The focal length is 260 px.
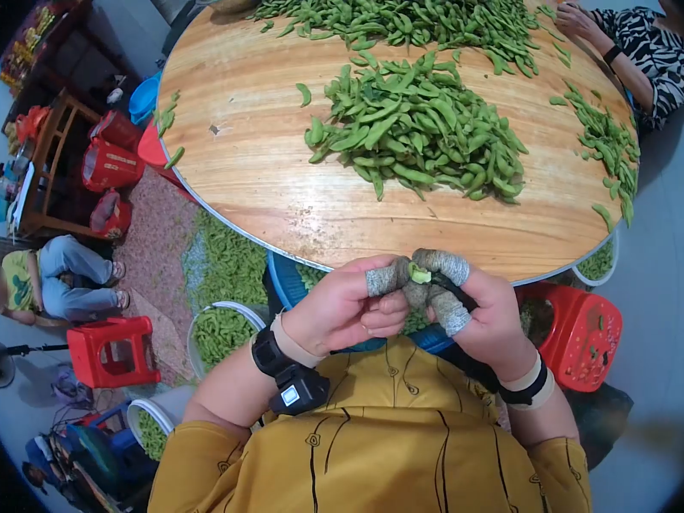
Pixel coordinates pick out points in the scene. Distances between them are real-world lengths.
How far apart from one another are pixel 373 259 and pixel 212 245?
1.100 metres

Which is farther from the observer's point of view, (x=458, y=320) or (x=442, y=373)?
(x=442, y=373)

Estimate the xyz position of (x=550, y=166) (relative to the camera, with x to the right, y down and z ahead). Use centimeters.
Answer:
(29.7, -12.7, 27.2)

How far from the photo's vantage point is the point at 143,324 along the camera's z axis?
115.1 cm

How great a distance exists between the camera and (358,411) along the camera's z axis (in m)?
0.254

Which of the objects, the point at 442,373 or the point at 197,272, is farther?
the point at 197,272

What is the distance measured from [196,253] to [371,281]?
1189 millimetres

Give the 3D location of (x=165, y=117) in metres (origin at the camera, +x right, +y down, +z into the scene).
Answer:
(-0.327, -0.249, 0.350)

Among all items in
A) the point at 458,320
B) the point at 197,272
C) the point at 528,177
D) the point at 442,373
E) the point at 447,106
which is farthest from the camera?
the point at 197,272

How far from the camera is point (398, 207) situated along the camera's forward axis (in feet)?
0.959

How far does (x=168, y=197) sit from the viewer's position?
1.227 meters

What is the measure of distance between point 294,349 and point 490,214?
0.266 meters

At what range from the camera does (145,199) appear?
1.244 m

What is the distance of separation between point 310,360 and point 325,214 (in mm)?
162

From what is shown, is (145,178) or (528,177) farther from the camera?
(145,178)

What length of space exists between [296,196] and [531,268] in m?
0.305

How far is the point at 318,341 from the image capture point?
23.7 cm

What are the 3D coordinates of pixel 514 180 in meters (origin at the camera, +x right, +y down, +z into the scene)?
(0.221, -0.097, 0.275)

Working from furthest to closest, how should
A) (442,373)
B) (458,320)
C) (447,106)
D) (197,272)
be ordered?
1. (197,272)
2. (442,373)
3. (447,106)
4. (458,320)

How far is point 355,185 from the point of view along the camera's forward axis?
300 millimetres

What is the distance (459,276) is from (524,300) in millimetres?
1325

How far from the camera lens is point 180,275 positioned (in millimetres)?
1171

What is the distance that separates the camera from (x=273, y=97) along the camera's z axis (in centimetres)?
33.0
